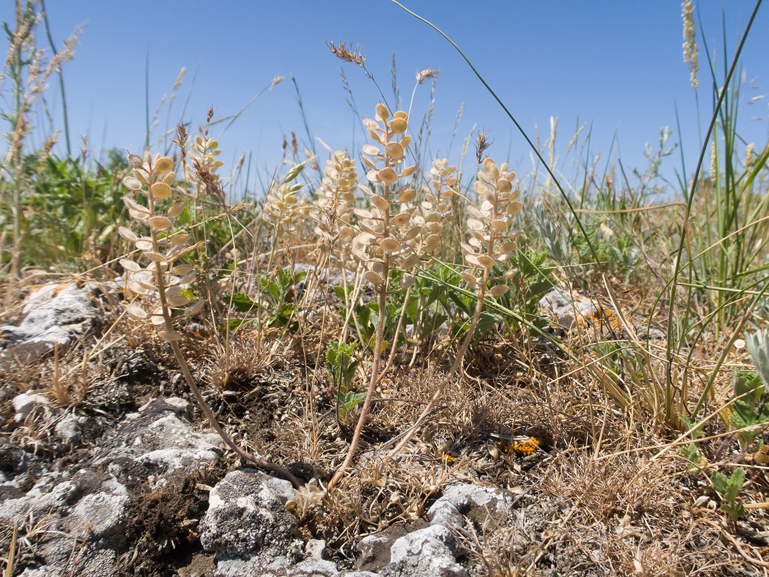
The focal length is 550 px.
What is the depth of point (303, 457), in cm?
22.0
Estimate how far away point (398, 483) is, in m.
0.21
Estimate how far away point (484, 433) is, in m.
0.24
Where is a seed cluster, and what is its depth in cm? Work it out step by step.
Pixel: (156, 246)
Endpoints: (147, 152), (165, 340)
Apparent span = √((165 − 147)² + (340 − 152)²) = 189 px
True span ≈ 6.0 cm
Distance from the camera = focal length × true span / apparent span = 550 × 6.0 / 189 = 17.5 cm
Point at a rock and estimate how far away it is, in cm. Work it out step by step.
Pixel: (157, 446)
Endpoints: (95, 449), (220, 443)
Apparent span = √((220 − 95)² + (449 − 443)²) = 125 px
True span ≈ 5.1 cm
Distance from the camera = focal length × true span / apparent span = 550 × 5.1 / 125 = 22.4 cm
